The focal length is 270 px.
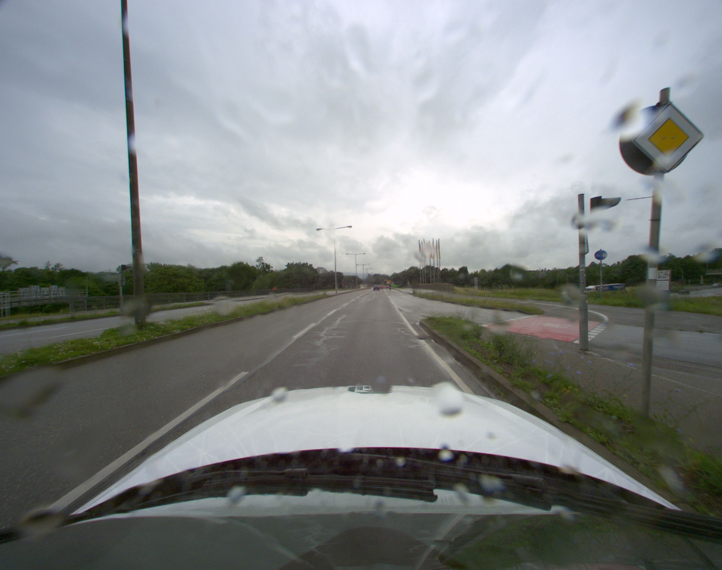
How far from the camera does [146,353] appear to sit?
6031 millimetres

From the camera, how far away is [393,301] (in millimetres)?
22668

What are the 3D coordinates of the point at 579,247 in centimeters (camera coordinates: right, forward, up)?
(484, 613, 81)

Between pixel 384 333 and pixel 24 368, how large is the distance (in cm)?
726

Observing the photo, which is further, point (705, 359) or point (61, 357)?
point (705, 359)

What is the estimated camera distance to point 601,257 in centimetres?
1644

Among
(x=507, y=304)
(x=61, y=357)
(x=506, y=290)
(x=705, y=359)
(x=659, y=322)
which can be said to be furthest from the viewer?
(x=506, y=290)

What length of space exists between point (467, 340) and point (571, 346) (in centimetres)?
245

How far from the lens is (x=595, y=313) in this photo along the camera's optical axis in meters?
13.1

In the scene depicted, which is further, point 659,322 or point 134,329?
point 659,322

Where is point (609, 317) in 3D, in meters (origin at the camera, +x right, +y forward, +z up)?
(10.87, 12.04, -1.50)

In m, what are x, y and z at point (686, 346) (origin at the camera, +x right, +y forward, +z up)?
(8.03, 6.77, -1.57)

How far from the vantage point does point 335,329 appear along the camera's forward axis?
8947 millimetres

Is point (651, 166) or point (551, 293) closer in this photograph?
point (651, 166)

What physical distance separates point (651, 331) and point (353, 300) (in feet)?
63.6

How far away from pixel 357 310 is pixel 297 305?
618cm

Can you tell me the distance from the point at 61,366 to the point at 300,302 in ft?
52.1

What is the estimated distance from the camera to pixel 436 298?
2536cm

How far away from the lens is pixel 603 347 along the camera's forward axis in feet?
21.5

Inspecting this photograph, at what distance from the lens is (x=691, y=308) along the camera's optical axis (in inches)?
498

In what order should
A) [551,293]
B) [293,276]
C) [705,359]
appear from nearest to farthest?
1. [705,359]
2. [551,293]
3. [293,276]

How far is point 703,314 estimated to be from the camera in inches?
458

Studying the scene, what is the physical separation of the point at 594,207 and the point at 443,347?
14.8 ft
